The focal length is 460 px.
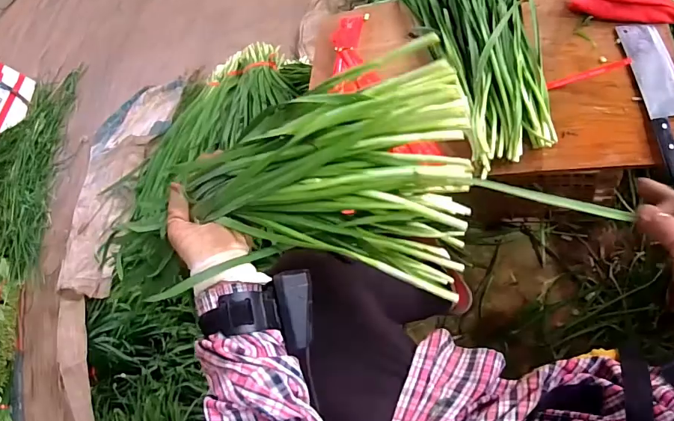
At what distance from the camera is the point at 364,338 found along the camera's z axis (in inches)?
20.37

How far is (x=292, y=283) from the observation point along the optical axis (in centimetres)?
39.6

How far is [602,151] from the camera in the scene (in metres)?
0.532

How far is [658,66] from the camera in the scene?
20.54 inches

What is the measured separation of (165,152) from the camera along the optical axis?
3.267 feet

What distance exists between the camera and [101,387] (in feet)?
3.294

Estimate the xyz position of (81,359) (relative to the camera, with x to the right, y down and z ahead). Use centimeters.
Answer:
(-65.5, 34.2, 97.4)

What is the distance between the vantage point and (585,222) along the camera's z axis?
782mm

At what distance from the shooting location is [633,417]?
1.121 feet

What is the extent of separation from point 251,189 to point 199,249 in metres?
0.073

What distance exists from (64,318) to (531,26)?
1.263m

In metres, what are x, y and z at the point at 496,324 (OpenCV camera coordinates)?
(0.294, 0.213, 0.804)

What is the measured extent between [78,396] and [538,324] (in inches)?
43.02

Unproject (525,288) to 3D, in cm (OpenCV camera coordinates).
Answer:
(35.3, 14.6, 80.4)

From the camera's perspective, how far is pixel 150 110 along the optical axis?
1.322m

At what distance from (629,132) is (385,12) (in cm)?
46.6

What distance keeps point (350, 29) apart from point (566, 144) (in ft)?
1.384
